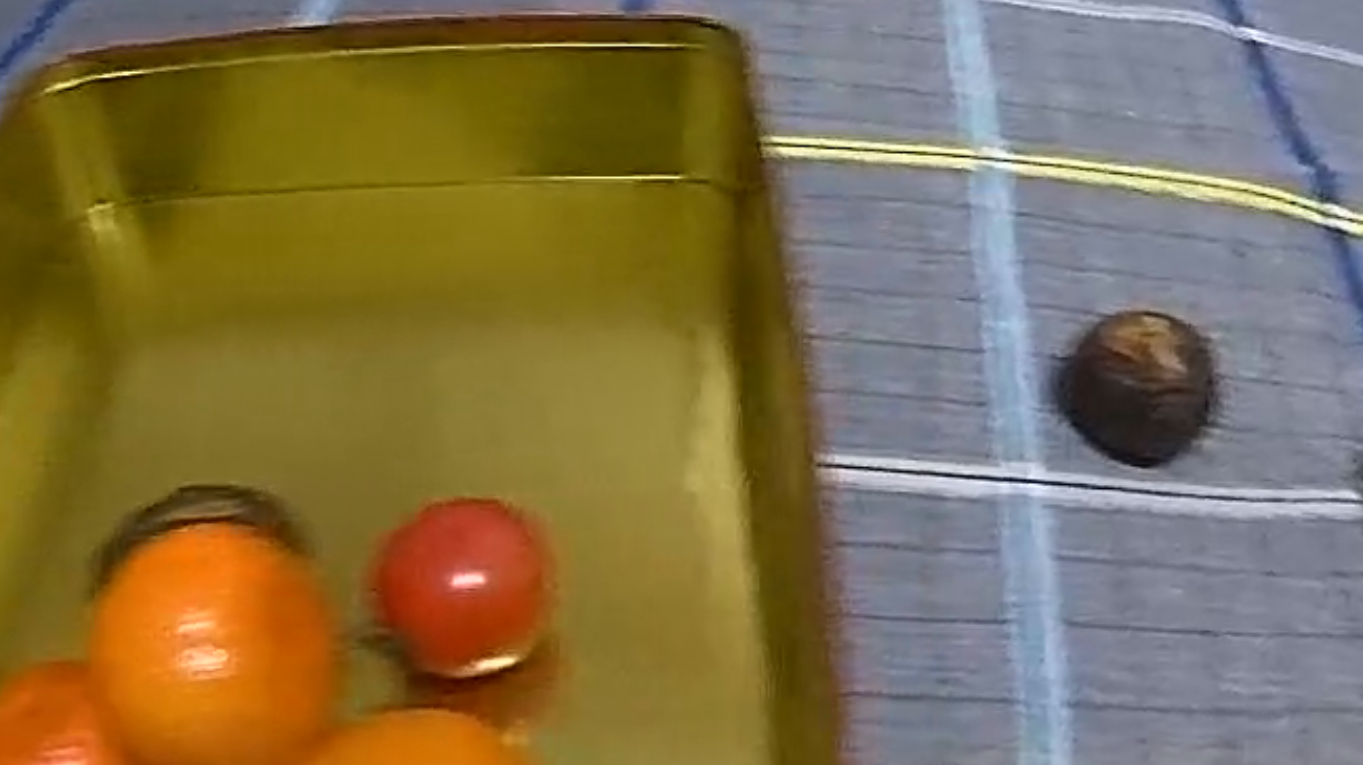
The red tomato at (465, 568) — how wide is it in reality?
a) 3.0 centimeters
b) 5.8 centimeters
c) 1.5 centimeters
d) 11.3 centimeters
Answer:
a
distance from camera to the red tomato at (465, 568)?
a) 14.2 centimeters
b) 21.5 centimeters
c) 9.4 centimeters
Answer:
b
